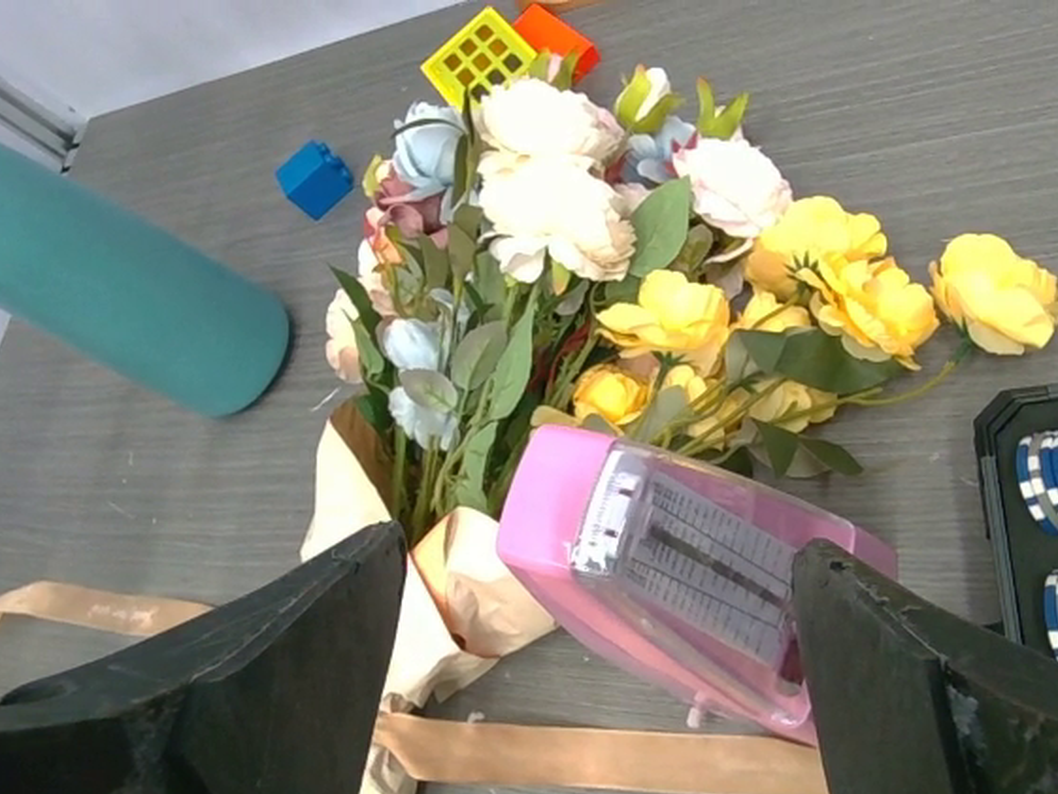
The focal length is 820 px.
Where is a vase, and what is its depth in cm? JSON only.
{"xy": [14, 231], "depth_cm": 41.9}
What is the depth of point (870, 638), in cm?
10.4
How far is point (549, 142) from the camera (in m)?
0.378
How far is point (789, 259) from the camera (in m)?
0.383
